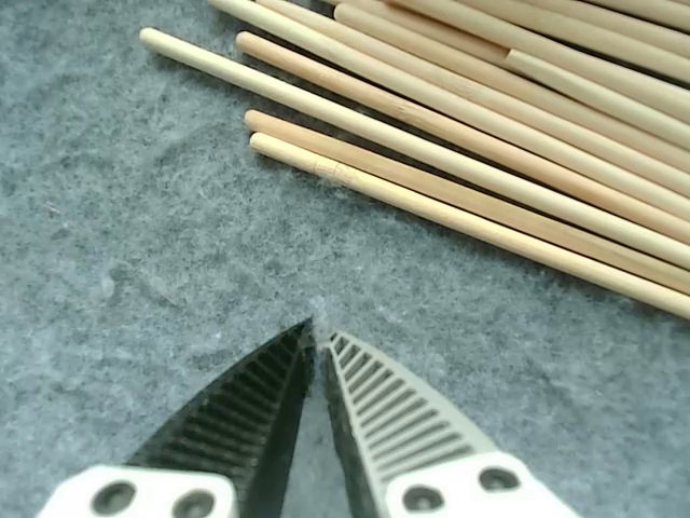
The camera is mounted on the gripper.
1. Kindly provide the distance between the spot at [575, 245] and the loose chopsticks @ [481, 172]. (Unit: centimeters) No need to be exact. Return JSON.
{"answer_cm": 3}
2. Where along the depth axis is the loose chopsticks @ [481, 172], counting from the camera? (Unit: centimeters) No need to be exact. Return JSON.
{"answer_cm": 13}
3. what is distance of the table @ [119, 248] to the camera
(Unit: centimeters) No need to be exact. Return JSON.
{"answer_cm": 14}
4. depth of the spot at [575, 245]
(Unit: centimeters) No need to be exact. Return JSON.
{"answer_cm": 13}
5. Need depth of the spot at [501, 187] from the camera. (Unit: centimeters) No need to be exact. Return JSON.
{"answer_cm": 13}
